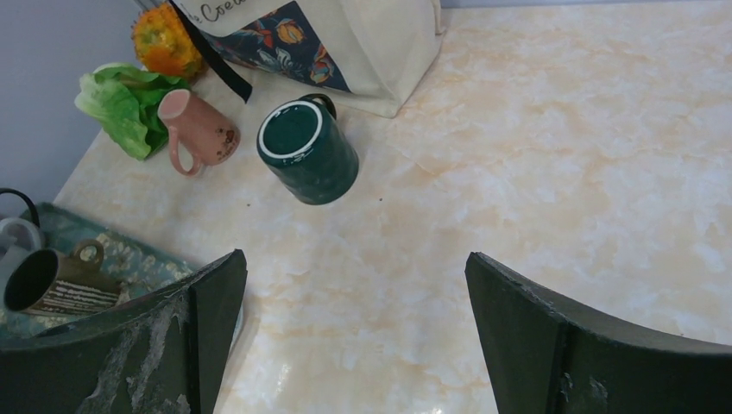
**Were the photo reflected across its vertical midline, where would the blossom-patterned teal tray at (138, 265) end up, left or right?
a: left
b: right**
b

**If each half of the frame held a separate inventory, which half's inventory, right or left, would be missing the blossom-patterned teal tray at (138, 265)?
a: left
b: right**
b

